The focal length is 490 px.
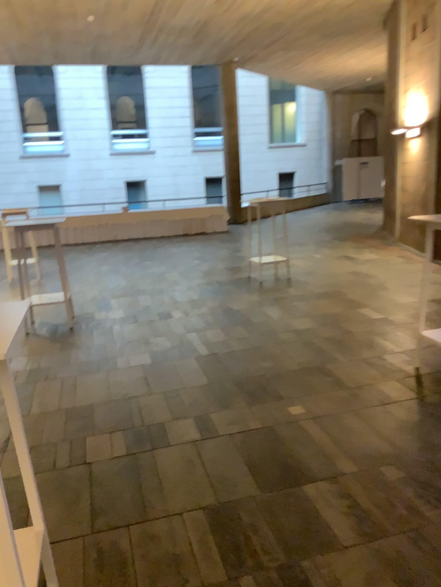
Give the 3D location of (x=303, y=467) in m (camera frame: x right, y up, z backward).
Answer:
(0.45, -0.97, -2.60)

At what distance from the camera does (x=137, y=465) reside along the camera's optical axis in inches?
106

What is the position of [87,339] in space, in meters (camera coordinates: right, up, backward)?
(-1.29, -0.51, -4.74)

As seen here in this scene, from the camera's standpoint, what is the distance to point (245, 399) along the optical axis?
3416 mm

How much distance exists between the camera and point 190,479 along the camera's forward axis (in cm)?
255

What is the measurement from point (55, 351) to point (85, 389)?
0.96 meters

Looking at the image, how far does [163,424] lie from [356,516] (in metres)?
1.35

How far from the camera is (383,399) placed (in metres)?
3.29

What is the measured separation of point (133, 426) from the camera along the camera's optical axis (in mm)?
3119

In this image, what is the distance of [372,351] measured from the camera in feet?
13.5

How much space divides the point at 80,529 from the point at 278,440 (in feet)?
3.93

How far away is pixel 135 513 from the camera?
91.0 inches

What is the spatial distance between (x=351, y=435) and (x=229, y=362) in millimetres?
1394

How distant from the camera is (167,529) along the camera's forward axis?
2.20 m

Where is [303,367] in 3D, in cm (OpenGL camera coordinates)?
(67, -64, -390)

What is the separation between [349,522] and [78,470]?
1434mm

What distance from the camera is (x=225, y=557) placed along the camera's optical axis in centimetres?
203
